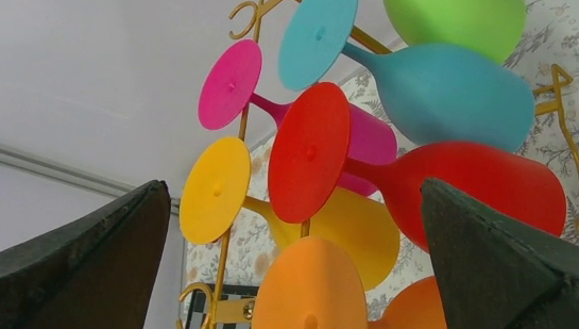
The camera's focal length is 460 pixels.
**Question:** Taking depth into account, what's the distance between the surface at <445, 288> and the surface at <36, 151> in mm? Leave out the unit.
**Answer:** 964

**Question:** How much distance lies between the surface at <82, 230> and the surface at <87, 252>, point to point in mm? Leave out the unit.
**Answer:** 9

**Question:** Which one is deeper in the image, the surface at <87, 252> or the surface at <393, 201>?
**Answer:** surface at <393, 201>

